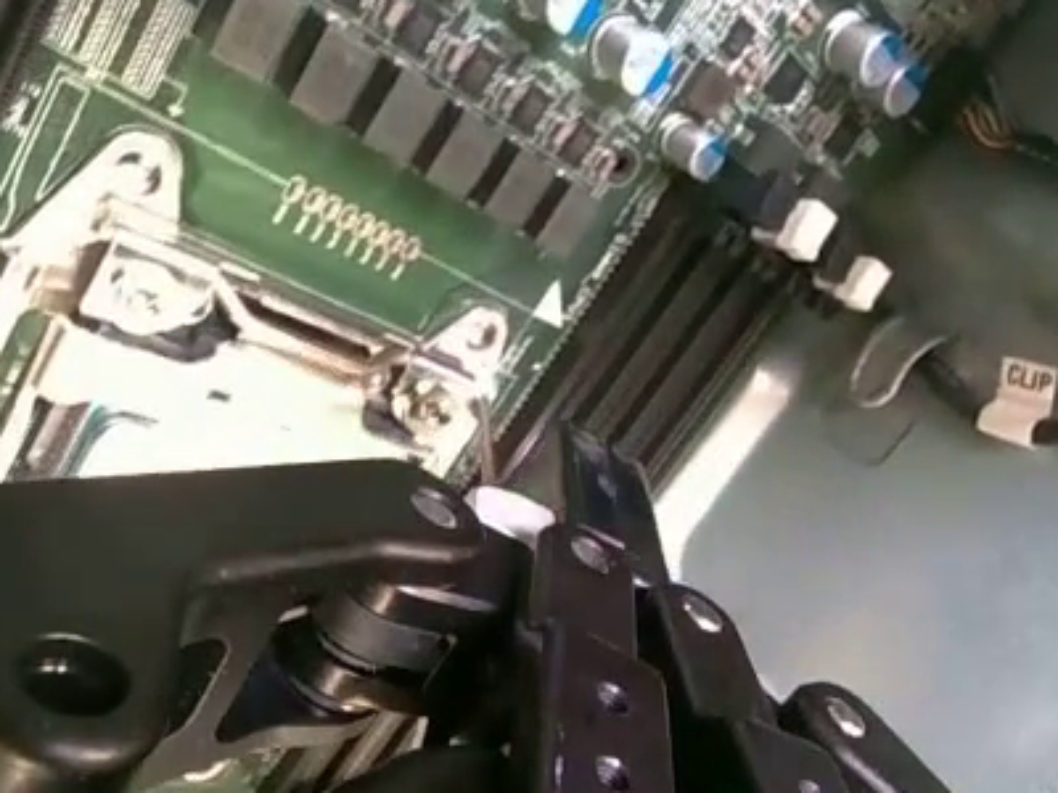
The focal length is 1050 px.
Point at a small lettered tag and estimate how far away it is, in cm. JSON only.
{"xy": [1024, 384], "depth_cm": 16.7}
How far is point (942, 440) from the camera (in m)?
0.18
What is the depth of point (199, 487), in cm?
9.4
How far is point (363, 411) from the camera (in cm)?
15.3
